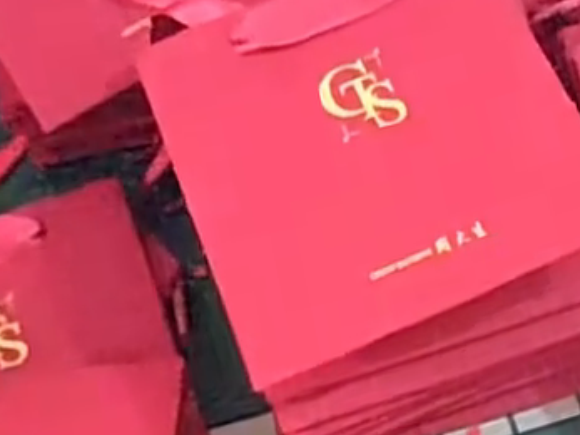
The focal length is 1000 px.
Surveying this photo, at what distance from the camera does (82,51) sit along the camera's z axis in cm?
44.8

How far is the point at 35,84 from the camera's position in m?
0.442

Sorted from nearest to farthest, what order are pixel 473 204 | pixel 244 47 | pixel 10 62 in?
pixel 473 204
pixel 244 47
pixel 10 62

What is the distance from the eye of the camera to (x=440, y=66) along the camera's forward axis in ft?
1.201

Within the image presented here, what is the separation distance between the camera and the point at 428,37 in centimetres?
37.0

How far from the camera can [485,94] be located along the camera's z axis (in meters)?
0.358

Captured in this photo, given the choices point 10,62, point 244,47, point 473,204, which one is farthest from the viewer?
point 10,62

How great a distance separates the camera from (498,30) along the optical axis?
0.365 metres

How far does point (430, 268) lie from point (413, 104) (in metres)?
0.064

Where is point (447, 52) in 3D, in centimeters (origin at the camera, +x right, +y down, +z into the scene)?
(5.8, -6.2, 36.7)

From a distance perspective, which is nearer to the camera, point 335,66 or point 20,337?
point 335,66

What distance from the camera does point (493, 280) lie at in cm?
33.6

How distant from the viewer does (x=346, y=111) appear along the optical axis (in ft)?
1.206

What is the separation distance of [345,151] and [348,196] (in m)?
0.018

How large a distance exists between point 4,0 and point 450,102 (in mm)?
206

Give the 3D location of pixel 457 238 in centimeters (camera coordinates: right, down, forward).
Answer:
(5.7, 0.7, 34.0)

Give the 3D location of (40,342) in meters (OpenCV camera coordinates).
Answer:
(-0.102, 0.051, 0.451)

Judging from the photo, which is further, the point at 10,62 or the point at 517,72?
the point at 10,62

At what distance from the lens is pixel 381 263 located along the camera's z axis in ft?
1.126

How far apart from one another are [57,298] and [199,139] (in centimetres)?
12.8

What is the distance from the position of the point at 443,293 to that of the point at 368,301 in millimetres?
25

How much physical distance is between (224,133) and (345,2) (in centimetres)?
6.8
